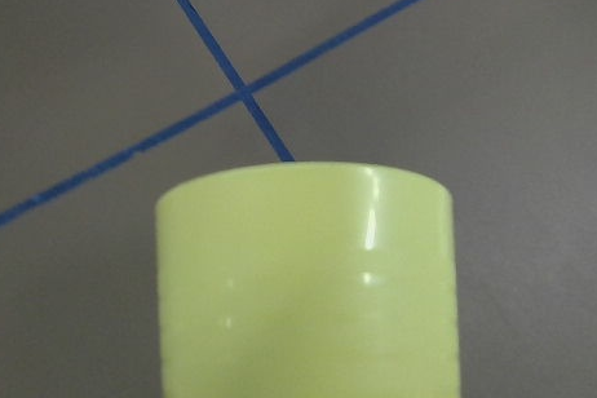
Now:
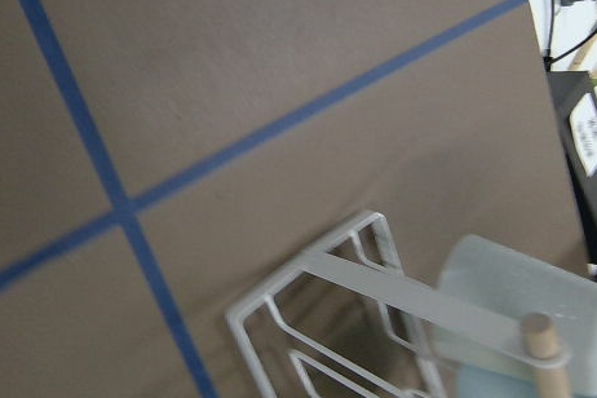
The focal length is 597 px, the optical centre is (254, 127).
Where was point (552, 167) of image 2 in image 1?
out of view
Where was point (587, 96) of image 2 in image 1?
out of view
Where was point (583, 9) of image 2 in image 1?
out of view
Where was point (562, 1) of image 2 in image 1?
out of view
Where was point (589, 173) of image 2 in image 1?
out of view
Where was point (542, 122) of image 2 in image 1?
out of view
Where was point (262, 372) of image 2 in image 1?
out of view
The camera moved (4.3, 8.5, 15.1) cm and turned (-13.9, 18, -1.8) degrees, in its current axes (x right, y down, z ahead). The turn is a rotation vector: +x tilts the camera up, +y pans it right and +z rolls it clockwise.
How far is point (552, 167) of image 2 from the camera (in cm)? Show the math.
Same point in image 1: out of view, so can't triangulate
Estimated depth ≈ 48.6 cm
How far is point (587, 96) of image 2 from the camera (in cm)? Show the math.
Same point in image 1: out of view, so can't triangulate
Estimated depth ≈ 51.5 cm
